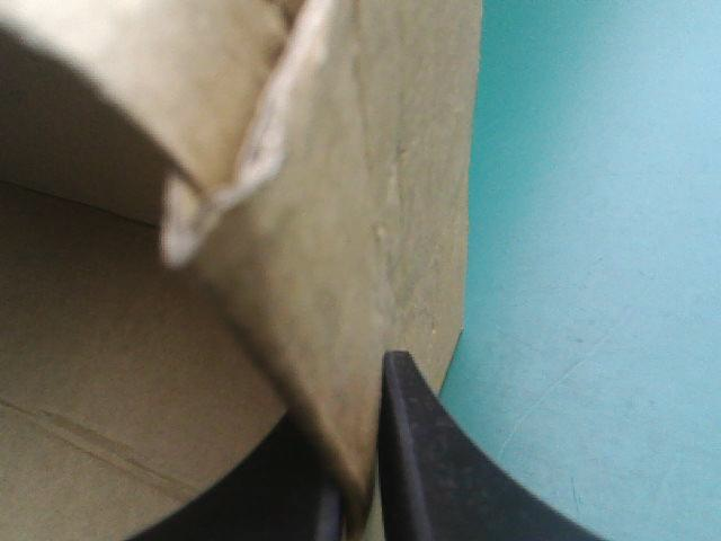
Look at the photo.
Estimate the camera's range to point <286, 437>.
About 8.3 cm.
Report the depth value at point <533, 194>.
About 26.3 cm.
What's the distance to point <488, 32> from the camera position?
About 34.1 cm.
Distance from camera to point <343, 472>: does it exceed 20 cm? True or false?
False.
